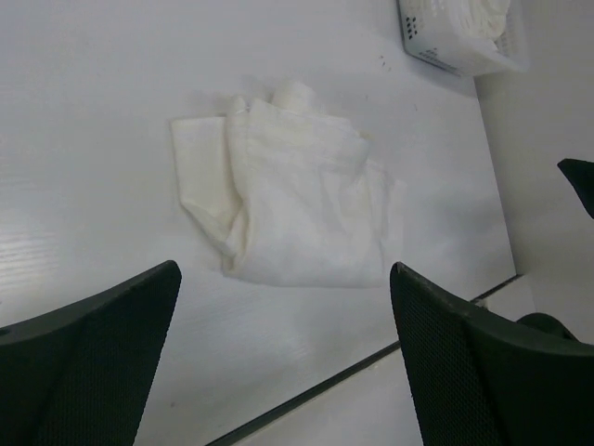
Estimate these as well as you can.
the spot at pixel x=515, y=344 camera distance: 70 millimeters
the spot at pixel x=136, y=101 camera distance: 326 millimeters
the spot at pixel x=534, y=24 camera distance: 671 millimeters
the spot at pixel x=20, y=400 camera distance: 67 millimeters
the spot at pixel x=519, y=295 camera distance: 714 millimeters
the spot at pixel x=490, y=68 camera distance: 620 millimeters
estimated 3D distance, the spot at pixel x=136, y=101 to the spot at pixel x=515, y=344: 345 millimeters
